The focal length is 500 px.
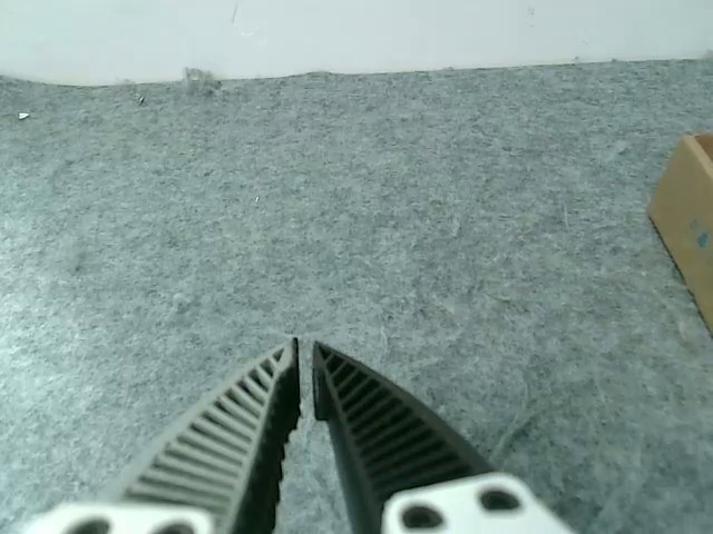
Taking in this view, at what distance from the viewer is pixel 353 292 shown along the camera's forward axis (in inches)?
10.05

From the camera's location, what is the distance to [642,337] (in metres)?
0.226

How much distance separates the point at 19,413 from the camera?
0.228m

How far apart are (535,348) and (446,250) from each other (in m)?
0.070

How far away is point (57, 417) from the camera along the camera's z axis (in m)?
0.224

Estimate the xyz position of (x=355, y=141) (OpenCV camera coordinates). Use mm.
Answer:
(1, -85, 338)

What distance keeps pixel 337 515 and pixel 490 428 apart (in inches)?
2.75

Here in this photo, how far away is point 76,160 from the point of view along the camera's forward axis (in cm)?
34.9

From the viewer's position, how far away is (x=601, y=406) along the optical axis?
0.682ft

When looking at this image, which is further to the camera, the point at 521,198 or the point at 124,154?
the point at 124,154

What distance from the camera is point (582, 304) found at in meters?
0.241

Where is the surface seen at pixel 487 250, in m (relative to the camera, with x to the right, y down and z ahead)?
(0.070, -0.010, 0.266)

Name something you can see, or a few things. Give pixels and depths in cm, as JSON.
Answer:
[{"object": "box", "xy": [686, 213], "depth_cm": 23.6}]

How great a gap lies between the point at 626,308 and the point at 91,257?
11.12 inches

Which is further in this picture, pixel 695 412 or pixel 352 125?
pixel 352 125

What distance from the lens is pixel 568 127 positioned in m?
0.333

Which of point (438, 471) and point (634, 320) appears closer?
point (438, 471)

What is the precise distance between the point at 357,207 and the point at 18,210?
0.710ft
